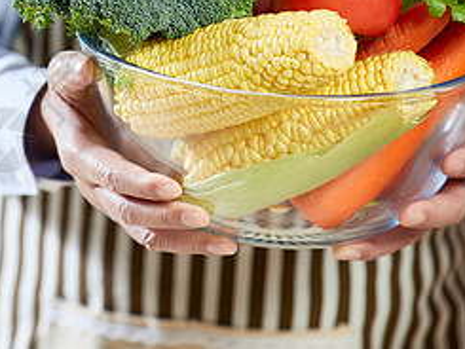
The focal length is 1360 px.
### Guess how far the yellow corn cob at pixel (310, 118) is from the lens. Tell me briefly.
75.1 cm from the camera.

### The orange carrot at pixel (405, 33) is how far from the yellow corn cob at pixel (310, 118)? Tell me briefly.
Roughly 9.9 cm in a straight line.

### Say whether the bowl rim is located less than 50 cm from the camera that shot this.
Nope.

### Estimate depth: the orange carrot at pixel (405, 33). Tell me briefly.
Maybe 80.8 cm.

